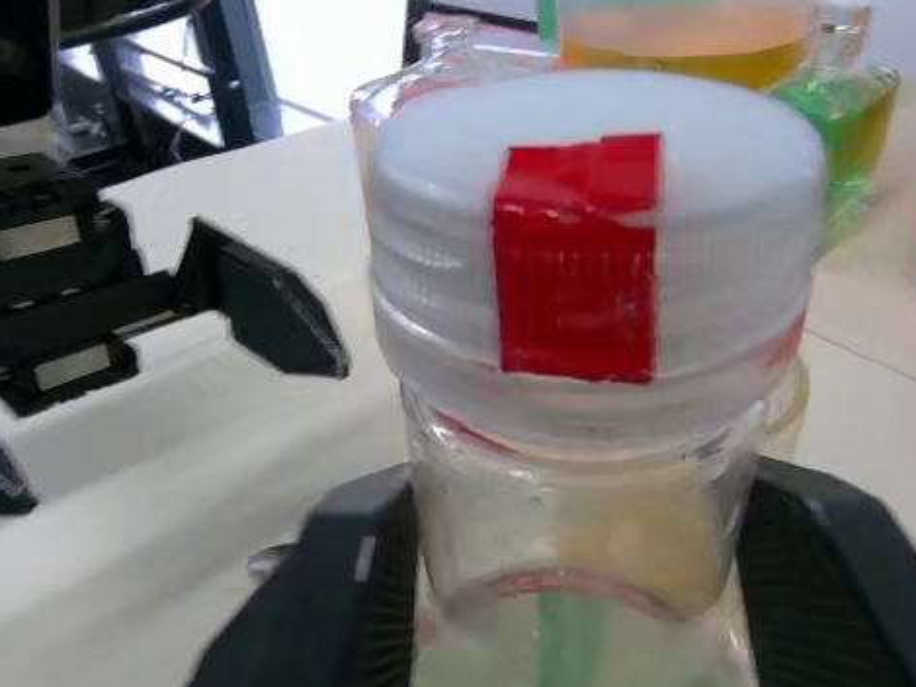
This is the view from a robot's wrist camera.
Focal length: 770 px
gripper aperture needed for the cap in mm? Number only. 36
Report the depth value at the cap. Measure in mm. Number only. 55
